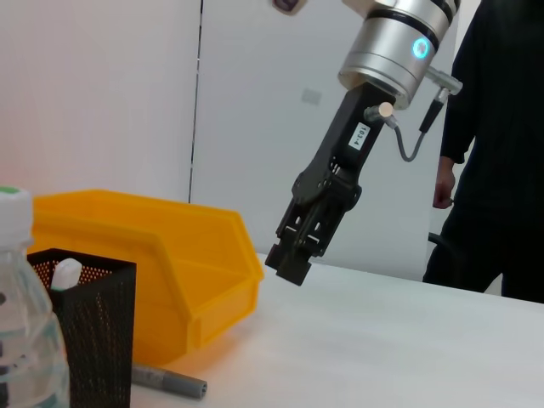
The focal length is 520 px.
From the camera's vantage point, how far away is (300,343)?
0.512 m

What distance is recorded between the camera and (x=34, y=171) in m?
0.575

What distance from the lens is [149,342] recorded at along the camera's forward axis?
41.9cm

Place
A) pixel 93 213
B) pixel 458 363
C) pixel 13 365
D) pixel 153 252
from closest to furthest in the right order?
pixel 13 365 < pixel 153 252 < pixel 458 363 < pixel 93 213

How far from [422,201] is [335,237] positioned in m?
0.145

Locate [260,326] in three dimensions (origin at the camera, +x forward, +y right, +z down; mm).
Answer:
(545, -6, 127)

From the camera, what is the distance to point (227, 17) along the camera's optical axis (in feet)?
2.794

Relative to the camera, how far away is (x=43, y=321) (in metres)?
0.195

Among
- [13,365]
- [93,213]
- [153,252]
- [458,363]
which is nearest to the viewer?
[13,365]

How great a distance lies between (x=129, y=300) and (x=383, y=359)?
0.265 meters

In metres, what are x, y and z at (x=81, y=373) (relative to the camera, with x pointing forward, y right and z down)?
(0.307, -0.109, 0.099)

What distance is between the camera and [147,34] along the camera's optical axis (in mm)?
734

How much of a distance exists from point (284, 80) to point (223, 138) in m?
0.142

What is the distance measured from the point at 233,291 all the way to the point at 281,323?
0.122m

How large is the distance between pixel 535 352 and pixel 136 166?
0.553m

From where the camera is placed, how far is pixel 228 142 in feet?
2.867

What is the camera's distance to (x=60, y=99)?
59.6cm

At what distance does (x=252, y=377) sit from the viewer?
436 millimetres

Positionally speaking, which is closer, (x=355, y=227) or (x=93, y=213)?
(x=93, y=213)

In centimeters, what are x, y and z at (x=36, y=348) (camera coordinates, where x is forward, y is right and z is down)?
(19.1, -8.4, 5.2)

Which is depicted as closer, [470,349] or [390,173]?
[470,349]

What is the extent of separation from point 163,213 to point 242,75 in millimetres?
389

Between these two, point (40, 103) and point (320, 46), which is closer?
point (40, 103)
